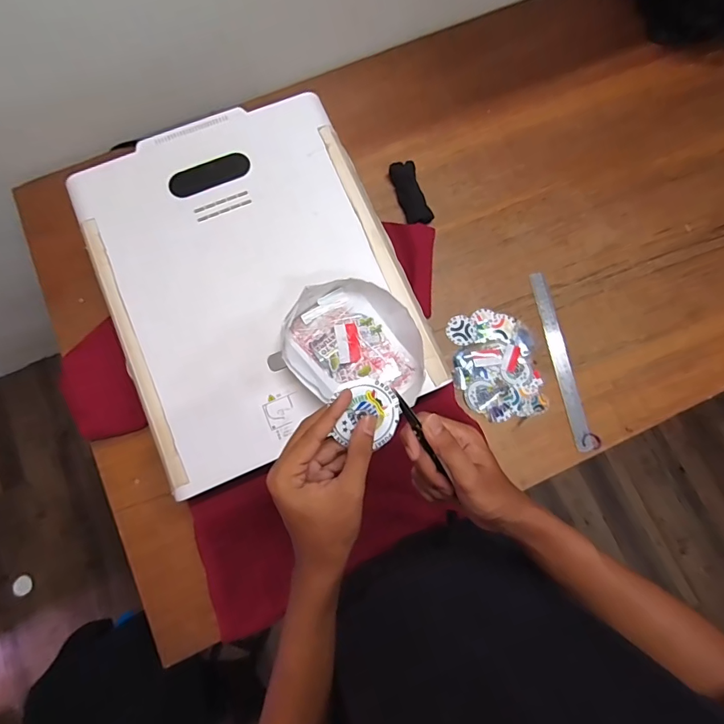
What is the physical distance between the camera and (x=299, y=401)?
57.9 cm

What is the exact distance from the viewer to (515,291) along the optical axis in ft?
2.619

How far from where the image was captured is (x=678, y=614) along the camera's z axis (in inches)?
14.73

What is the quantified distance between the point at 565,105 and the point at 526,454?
27.81 inches

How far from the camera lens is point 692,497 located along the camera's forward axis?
150.4 cm

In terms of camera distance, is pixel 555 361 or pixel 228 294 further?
pixel 555 361

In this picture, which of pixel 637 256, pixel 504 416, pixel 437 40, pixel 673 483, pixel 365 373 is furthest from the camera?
pixel 673 483

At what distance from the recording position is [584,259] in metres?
0.819

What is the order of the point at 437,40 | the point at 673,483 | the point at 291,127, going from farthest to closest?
the point at 673,483 → the point at 437,40 → the point at 291,127

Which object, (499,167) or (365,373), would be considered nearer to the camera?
(365,373)

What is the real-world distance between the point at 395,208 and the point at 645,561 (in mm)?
1441

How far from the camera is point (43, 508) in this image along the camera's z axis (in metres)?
1.446

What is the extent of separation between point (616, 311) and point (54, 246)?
1023mm

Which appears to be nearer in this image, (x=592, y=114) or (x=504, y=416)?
(x=504, y=416)

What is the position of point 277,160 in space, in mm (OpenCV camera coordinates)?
(-127, -299, 643)

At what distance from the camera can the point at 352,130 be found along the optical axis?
0.867 m

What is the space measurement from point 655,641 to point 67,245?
99.2 centimetres

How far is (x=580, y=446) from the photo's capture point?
74.5 cm

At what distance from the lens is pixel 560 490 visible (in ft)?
4.906

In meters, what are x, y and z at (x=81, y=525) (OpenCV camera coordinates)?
(-0.965, 0.562, 1.470)

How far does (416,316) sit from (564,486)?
1188 mm

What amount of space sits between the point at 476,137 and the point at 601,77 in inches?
11.50

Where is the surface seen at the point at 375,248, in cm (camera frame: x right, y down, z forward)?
(1.9, -16.4, 62.4)
